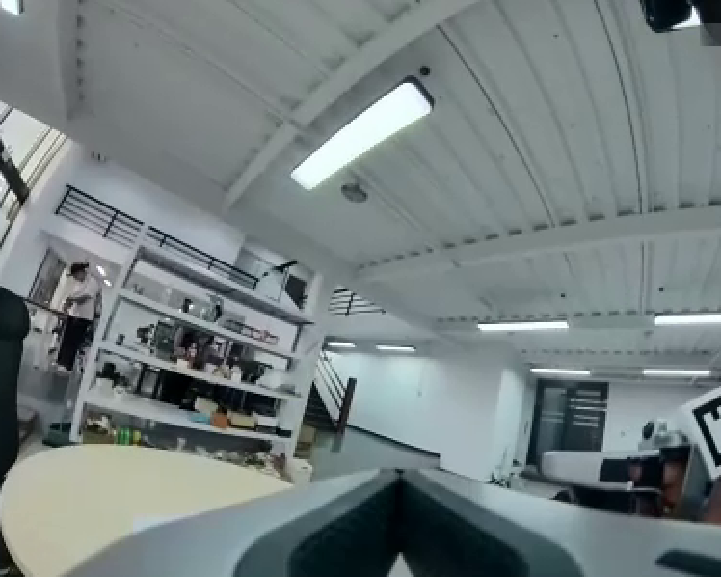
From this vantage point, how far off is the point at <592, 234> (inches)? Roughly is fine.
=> 74 in
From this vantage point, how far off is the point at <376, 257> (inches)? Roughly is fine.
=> 146 in
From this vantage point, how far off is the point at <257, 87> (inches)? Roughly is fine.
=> 72 in
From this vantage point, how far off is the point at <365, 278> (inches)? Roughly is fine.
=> 154 in
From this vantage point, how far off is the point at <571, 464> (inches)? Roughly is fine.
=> 7 in
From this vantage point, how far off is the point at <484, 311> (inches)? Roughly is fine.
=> 168 in
